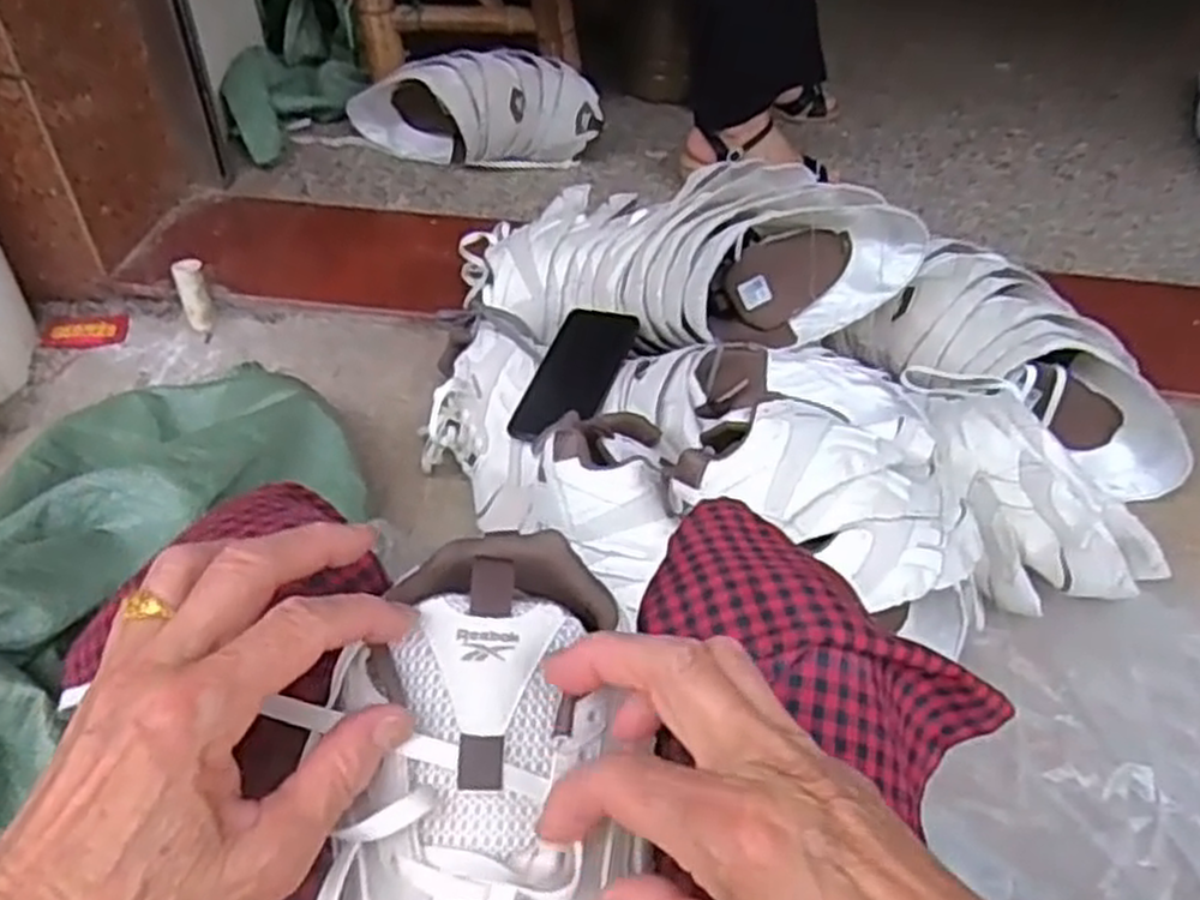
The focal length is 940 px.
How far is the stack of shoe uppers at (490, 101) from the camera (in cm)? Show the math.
Edges: (345, 107), (602, 107)
Real span ≈ 35.8 cm
Span in pixels = 602 - 345 = 257 px
Distance from the camera = focal length * real span / span in pixels = 940 * 35.8 / 257 = 130.9 cm
